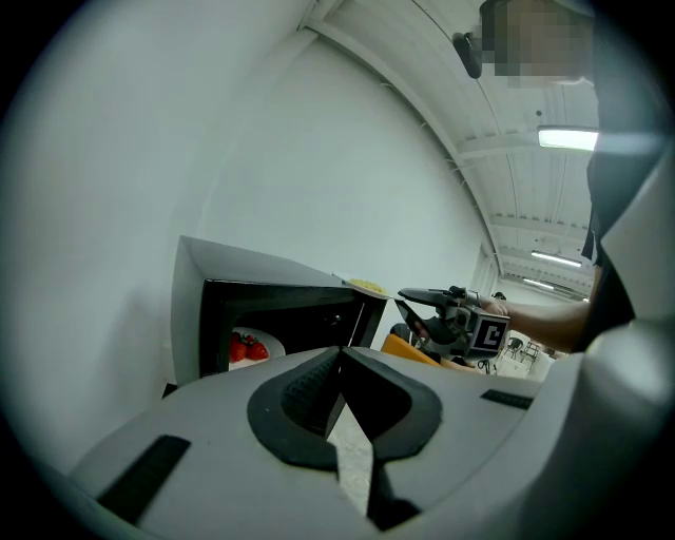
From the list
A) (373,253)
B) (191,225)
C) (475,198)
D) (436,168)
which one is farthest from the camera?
(475,198)

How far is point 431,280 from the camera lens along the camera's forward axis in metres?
1.746

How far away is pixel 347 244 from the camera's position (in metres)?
1.088

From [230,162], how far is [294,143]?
37.9cm

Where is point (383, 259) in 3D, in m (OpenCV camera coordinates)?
(0.378, -0.078, 1.288)

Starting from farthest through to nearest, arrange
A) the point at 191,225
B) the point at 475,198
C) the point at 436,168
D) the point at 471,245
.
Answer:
the point at 471,245, the point at 475,198, the point at 436,168, the point at 191,225

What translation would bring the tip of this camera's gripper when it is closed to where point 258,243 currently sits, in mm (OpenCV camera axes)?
(-435, -196, 697)

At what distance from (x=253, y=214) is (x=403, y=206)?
46.41 inches

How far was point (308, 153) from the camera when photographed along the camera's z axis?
2.717 feet

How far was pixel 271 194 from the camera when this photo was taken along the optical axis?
785mm

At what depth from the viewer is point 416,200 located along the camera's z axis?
4.453 ft

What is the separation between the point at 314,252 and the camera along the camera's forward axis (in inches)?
38.66

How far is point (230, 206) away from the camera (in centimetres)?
69.2

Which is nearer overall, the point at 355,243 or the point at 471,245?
the point at 355,243

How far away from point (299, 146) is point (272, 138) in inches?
6.25

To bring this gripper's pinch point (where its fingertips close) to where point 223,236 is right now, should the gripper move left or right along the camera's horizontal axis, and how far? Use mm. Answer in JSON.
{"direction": "left", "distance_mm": 593}

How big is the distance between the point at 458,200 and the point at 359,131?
169.4cm

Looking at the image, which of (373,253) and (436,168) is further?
(436,168)

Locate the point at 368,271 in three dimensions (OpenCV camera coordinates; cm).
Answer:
(24.3, 1.7, 123.5)

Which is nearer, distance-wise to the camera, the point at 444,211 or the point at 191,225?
the point at 191,225

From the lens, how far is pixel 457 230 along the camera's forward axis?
1866 mm

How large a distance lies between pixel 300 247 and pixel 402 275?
1006mm

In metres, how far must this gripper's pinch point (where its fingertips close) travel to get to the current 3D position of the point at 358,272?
1.085

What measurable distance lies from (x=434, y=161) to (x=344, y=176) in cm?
124.6

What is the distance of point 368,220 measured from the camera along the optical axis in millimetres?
1136

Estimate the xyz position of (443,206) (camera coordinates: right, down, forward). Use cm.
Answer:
(124.7, -74.8, 160.7)

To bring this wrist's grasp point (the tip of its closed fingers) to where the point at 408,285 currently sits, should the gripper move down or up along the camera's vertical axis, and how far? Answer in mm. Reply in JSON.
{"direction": "down", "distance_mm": 108}
